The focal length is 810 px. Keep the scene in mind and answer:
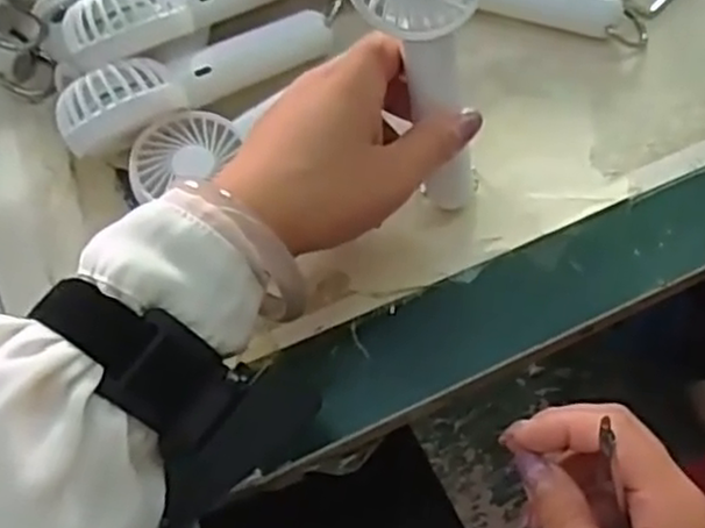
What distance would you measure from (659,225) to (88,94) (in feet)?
0.919

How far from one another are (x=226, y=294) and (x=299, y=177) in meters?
0.056

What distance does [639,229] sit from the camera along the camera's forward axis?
1.327ft

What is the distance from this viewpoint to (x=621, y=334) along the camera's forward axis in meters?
1.085

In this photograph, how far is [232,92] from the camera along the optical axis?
43.1 cm

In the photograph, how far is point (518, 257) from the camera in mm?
402

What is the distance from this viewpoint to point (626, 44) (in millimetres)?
451

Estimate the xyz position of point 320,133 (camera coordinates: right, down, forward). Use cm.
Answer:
(-1.2, -5.1, 33.1)

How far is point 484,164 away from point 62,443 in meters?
0.249

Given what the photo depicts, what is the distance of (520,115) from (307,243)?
0.171 metres

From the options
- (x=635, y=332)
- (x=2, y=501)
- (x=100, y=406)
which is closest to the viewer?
(x=2, y=501)

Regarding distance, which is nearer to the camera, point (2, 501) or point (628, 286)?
point (2, 501)

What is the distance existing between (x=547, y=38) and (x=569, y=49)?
1.4cm

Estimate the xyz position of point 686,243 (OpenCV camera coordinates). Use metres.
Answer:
(0.171, -0.011, 0.399)

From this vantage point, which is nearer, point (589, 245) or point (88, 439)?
point (88, 439)

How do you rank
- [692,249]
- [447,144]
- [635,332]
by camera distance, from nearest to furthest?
[447,144] < [692,249] < [635,332]

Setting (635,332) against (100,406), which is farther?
(635,332)

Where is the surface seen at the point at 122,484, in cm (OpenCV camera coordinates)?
(-7.5, 7.4, 28.0)

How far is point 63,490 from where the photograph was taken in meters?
0.267

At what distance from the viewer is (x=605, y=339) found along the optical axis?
1096mm

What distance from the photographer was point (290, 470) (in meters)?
0.370

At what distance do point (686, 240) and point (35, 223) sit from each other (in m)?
0.329

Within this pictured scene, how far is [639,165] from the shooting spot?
419 mm
